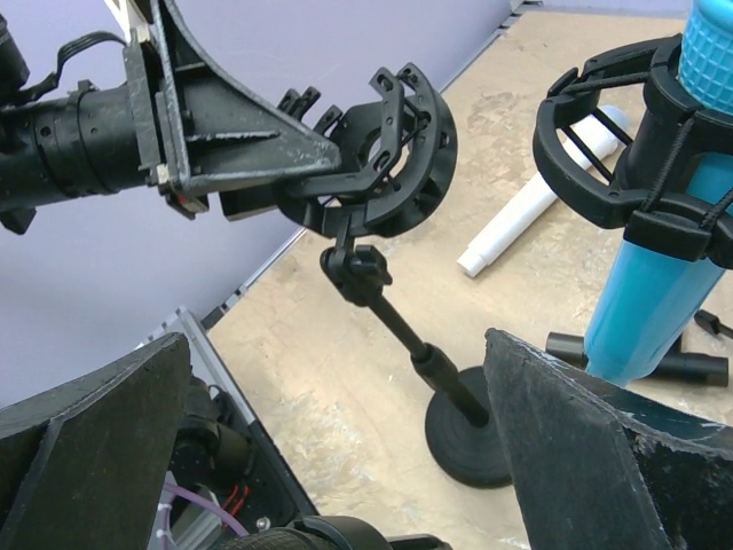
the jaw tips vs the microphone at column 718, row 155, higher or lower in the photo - lower
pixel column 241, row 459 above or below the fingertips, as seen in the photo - below
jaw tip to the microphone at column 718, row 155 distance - 5 inches
